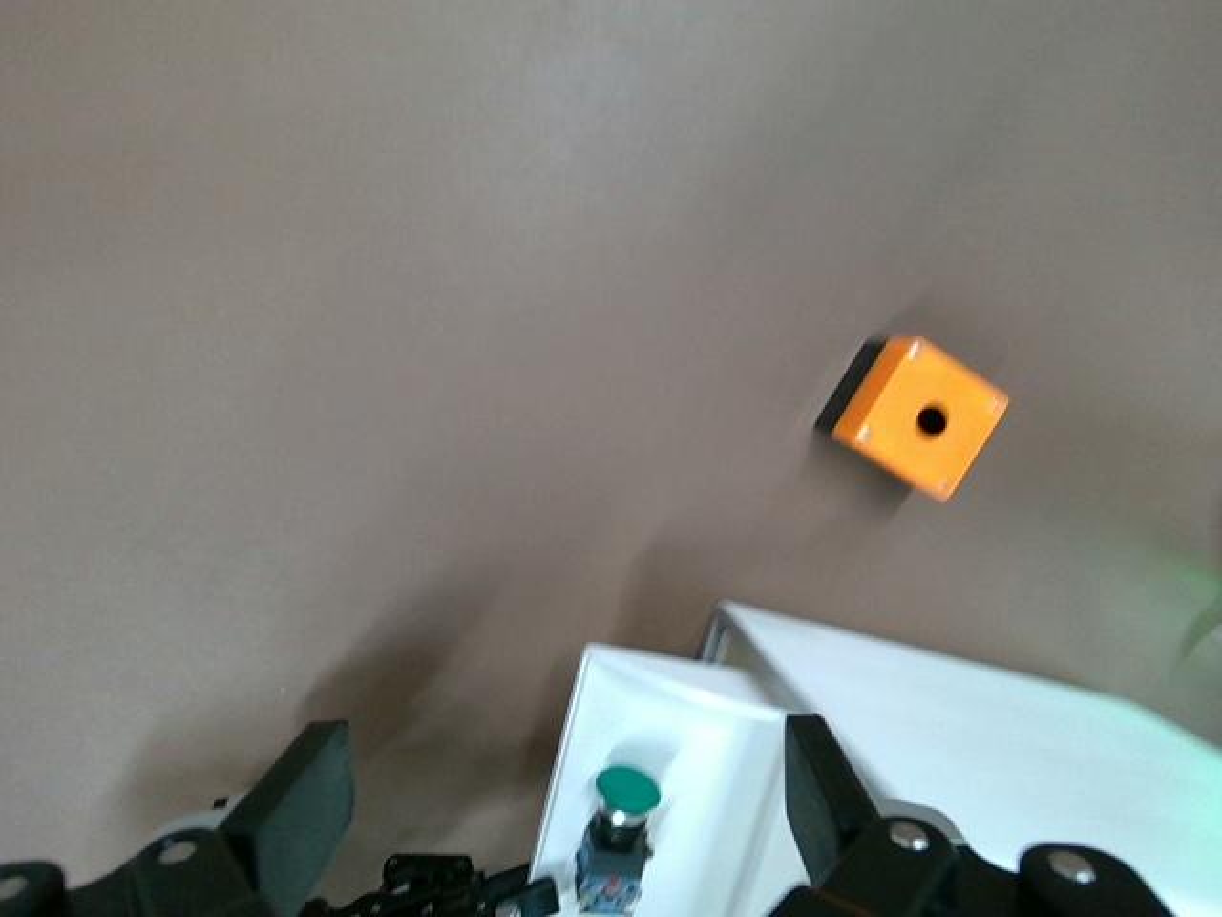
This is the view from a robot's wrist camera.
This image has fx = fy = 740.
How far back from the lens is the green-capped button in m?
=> 0.405 m
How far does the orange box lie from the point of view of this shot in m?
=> 0.448 m
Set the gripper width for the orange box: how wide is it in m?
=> 0.096 m
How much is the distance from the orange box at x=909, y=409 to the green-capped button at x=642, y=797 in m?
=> 0.275 m
